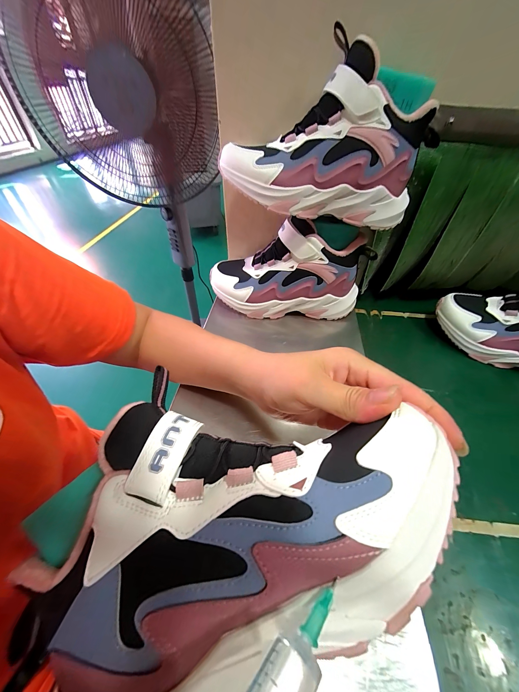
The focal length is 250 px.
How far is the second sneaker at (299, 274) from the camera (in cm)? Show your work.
Opposite edges: (210, 271), (357, 270)
Physical size parallel to the image plane ≈ 21.5 cm
Size in pixels = √((357 − 210)² + (271 − 270)²) = 147 px
Distance = focal length × physical size ÷ size in pixels = 250 × 21.5 ÷ 147 = 36.6 cm
